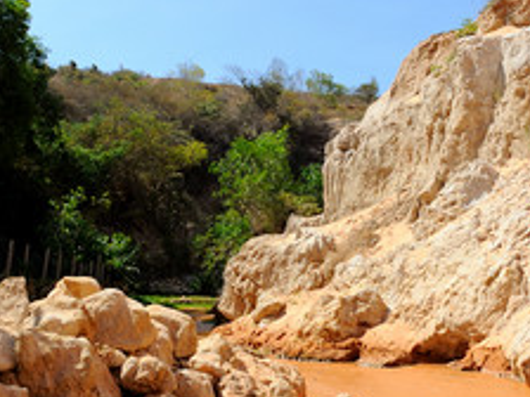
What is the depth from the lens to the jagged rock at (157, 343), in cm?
482.8
